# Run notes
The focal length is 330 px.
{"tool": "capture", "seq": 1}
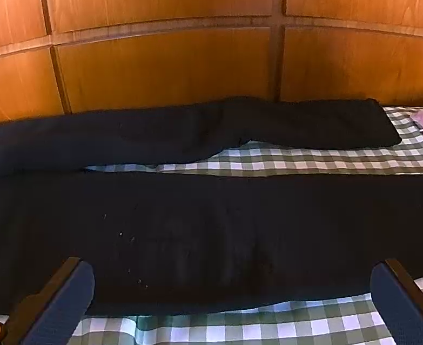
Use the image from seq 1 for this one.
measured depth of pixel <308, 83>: 22 inches
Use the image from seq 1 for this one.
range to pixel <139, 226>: 13 inches
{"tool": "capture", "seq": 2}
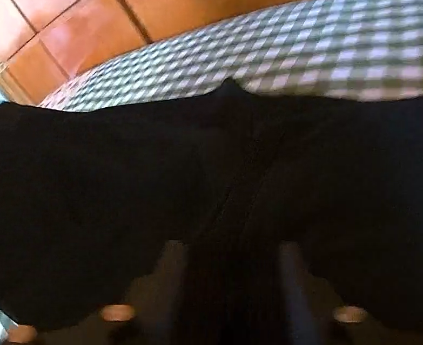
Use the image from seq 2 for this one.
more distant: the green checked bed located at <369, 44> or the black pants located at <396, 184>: The green checked bed
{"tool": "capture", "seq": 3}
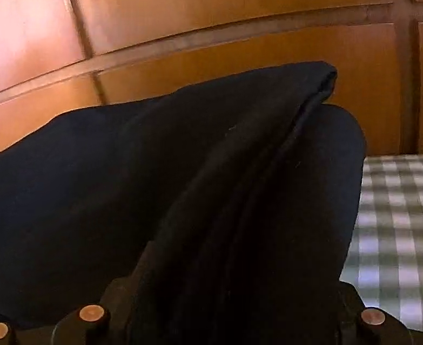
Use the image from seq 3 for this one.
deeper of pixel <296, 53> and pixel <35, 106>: Pixel <35, 106>
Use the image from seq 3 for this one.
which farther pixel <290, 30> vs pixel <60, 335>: Pixel <290, 30>
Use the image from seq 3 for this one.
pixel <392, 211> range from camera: 10 inches
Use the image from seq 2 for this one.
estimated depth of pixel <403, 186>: 6 inches
